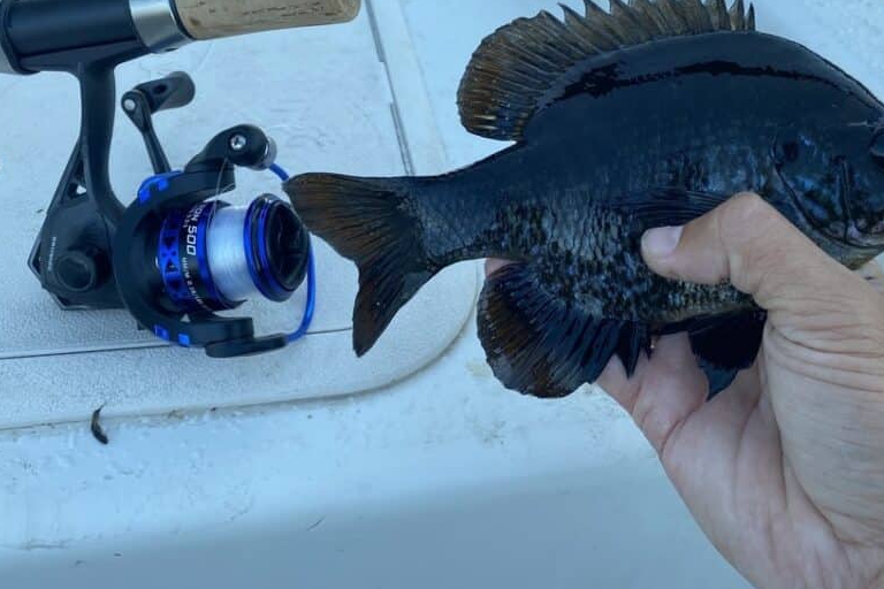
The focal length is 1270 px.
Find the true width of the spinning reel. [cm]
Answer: 6.8 centimeters.
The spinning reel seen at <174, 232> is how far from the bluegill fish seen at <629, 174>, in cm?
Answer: 14.8 centimeters.
